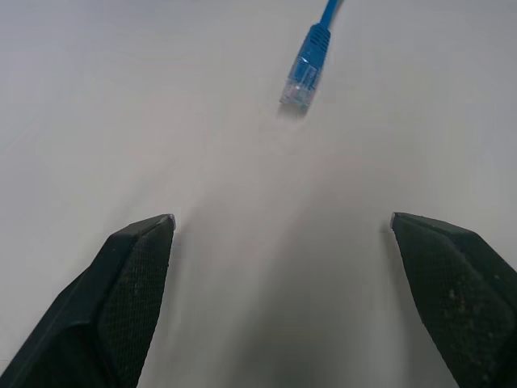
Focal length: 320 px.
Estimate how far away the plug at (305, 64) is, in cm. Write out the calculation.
True size ≈ 1.2 cm
Endpoints: (295, 61), (322, 69)
Size in pixels = √((322 − 295)² + (69 − 61)²) = 28 px
Distance = focal length × true size ÷ size in pixels = 320 × 1.2 ÷ 28 = 13.7 cm
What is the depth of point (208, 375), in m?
0.100
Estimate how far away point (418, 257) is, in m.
0.084
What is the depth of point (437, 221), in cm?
8.9
